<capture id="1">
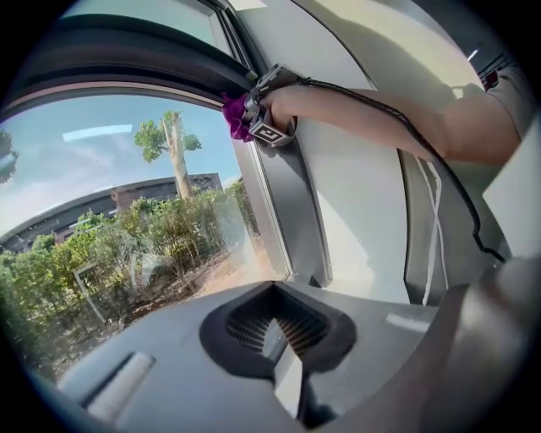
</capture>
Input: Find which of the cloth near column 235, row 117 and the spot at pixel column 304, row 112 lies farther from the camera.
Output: The cloth near column 235, row 117.
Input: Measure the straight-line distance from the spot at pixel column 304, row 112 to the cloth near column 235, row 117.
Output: 0.181 meters.
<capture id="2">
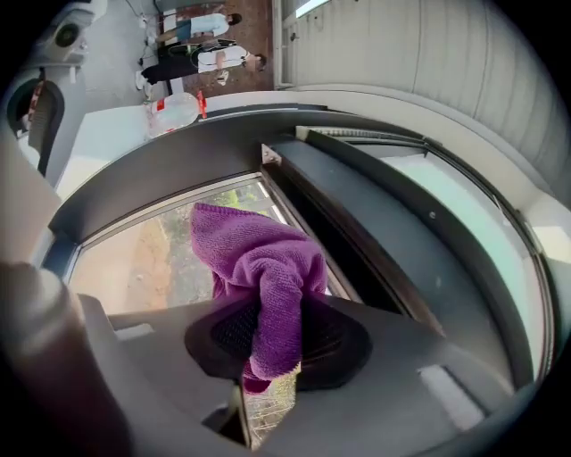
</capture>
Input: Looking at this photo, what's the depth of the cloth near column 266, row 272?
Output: 0.084 meters.
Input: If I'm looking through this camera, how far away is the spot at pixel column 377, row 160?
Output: 0.131 meters.
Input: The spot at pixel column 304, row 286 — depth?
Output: 0.093 meters.
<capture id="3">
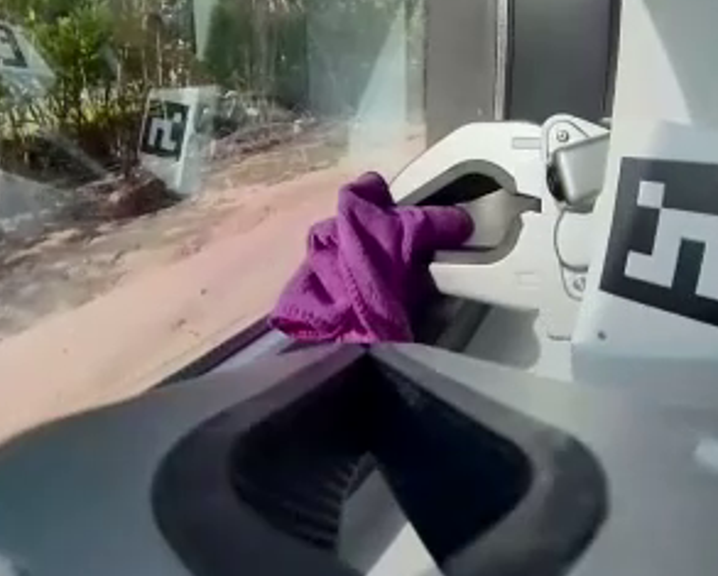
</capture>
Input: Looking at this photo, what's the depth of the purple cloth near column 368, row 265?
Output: 0.184 meters.
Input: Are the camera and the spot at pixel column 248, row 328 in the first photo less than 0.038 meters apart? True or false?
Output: False.
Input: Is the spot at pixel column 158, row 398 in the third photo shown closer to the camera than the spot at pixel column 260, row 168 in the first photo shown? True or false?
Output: True.
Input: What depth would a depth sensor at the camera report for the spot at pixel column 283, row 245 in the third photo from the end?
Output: 0.404 meters.
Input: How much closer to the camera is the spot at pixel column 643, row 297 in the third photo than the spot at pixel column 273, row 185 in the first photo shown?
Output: 0.252 meters.
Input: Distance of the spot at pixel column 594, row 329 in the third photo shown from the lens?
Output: 0.131 meters.
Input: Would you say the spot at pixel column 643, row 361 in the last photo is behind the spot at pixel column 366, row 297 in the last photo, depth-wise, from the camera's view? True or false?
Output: False.
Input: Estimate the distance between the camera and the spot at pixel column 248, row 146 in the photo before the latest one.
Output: 0.231 meters.
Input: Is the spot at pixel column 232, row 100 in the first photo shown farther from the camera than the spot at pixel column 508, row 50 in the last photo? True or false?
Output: False.
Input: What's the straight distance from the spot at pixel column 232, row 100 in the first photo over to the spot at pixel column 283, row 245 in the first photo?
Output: 0.432 meters.
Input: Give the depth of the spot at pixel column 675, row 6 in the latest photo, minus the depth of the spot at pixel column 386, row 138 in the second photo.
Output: -0.065 meters.
